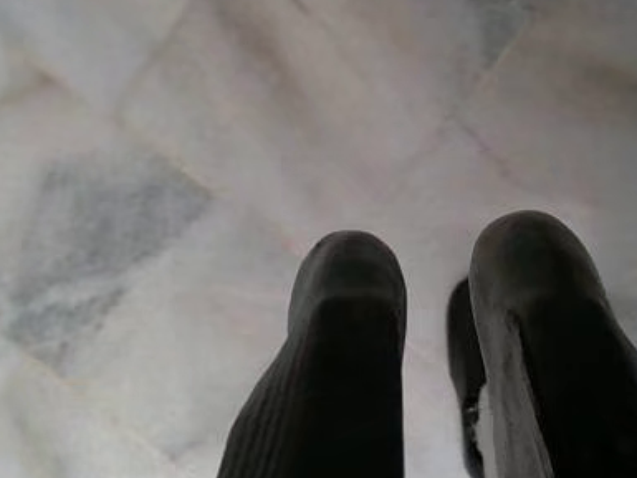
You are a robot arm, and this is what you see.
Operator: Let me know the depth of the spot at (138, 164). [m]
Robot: Its depth is about 0.683 m.
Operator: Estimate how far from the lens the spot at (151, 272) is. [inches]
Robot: Around 26.9 in.
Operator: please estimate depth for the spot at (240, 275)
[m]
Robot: That's 0.663 m.
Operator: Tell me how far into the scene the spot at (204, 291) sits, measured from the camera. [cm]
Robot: Estimated at 67.2 cm.
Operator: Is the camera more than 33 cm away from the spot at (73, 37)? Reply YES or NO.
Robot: YES
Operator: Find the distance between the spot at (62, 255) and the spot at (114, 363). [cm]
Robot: The distance is about 12.0 cm.
